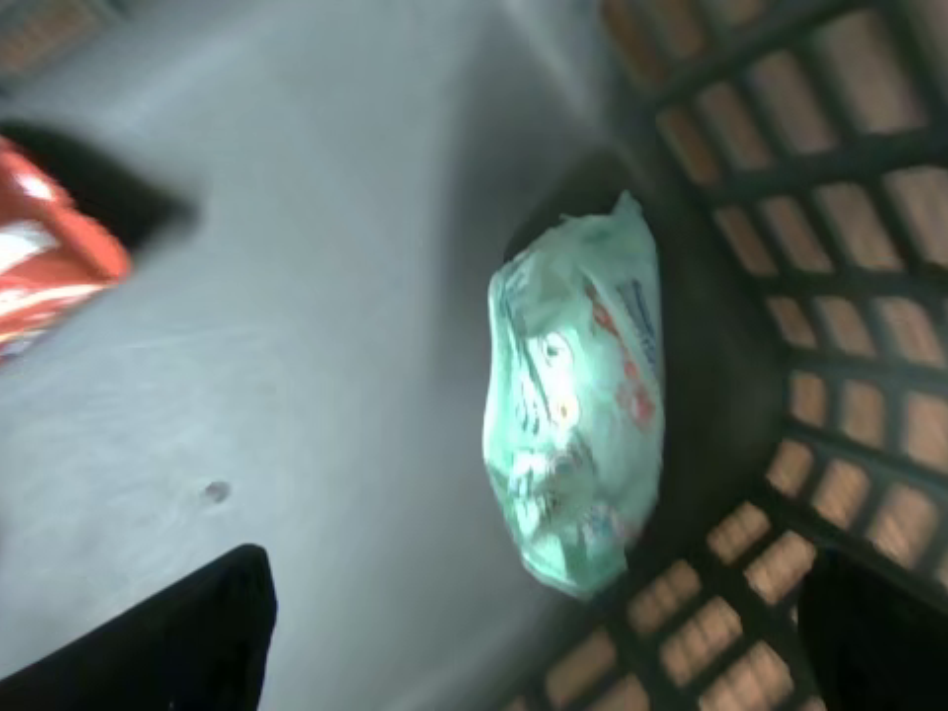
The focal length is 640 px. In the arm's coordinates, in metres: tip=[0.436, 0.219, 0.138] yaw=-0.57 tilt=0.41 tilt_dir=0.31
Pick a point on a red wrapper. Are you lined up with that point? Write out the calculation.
Red wrapper: at (8, 257)
Spot straight below the gripper: (434, 409)
Offset right in the image: about -0.101 m
Offset up in the image: about 0.047 m
Image right, in the arm's axes = (cos(yaw), sin(yaw)) = (cos(-0.57), sin(-0.57)) = (0.842, -0.540)
Image up, in the arm's axes = (-sin(yaw), cos(yaw)) = (0.540, 0.842)
Move = offset right * image right + offset up * image up = -0.101 * (0.842, -0.540) + 0.047 * (0.540, 0.842) = (-0.060, 0.094) m
New position = tip + move = (0.436, 0.219) + (-0.060, 0.094) = (0.376, 0.313) m
Distance to move = sqrt((-0.060)^2 + 0.094^2) = 0.112 m
Lined up (within 0.02 m)? 0.112 >= 0.02, so no
